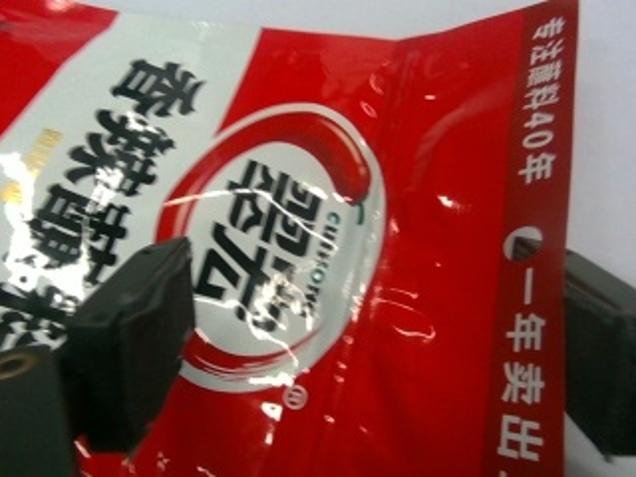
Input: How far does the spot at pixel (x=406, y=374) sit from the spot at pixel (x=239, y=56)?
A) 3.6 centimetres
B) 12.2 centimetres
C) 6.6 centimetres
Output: B)
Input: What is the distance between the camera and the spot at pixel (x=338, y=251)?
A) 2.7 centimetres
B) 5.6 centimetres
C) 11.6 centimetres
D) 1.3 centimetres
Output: C)
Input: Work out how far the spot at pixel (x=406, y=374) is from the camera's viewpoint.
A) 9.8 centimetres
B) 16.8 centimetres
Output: A)
